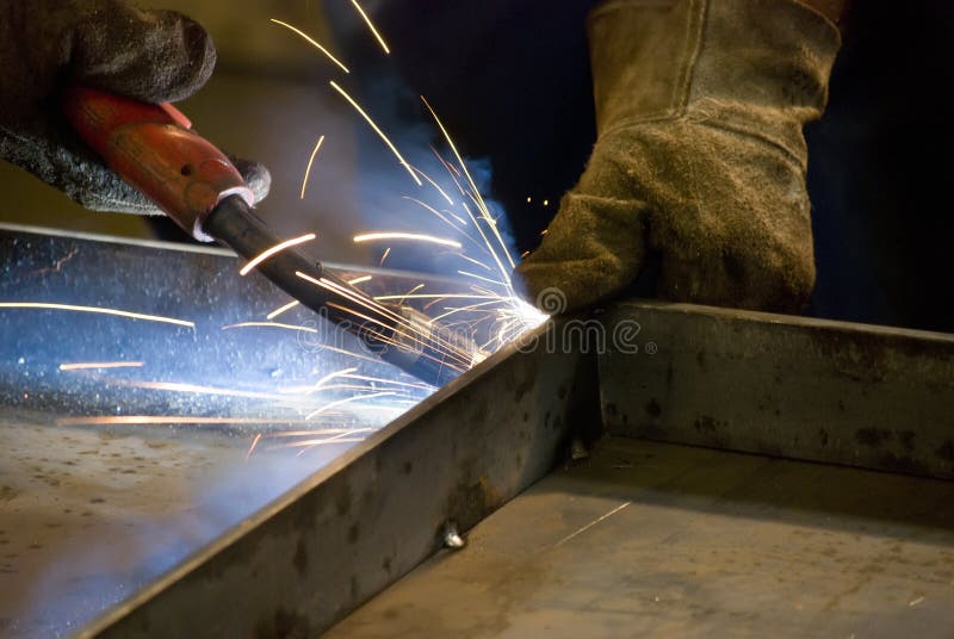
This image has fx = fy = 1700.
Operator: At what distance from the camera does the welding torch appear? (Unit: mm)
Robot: 980
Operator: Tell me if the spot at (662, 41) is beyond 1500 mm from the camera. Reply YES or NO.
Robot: NO
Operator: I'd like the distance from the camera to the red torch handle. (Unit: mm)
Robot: 977
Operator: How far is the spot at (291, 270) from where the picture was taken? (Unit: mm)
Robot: 983
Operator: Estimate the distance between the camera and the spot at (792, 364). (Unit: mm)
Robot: 898
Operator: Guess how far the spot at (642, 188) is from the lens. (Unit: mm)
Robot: 955
